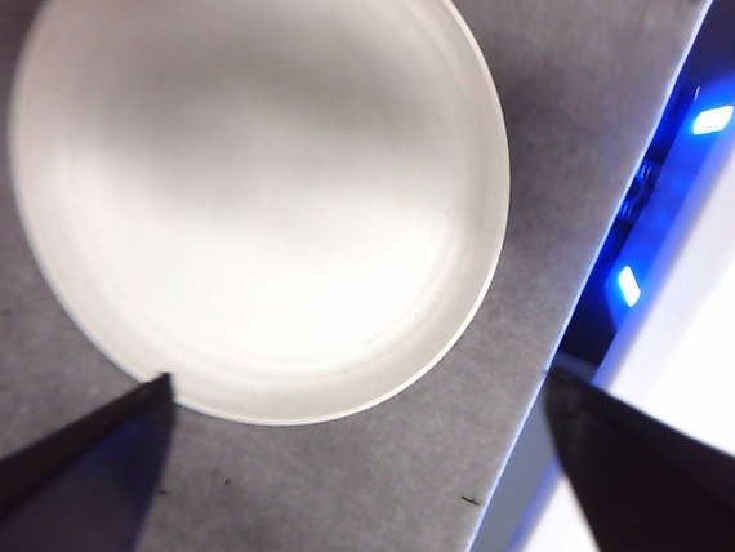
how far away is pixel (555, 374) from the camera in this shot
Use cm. 12.9 centimeters
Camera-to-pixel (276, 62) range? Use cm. 22.6 centimeters
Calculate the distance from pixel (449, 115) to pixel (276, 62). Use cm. 7.0 centimeters
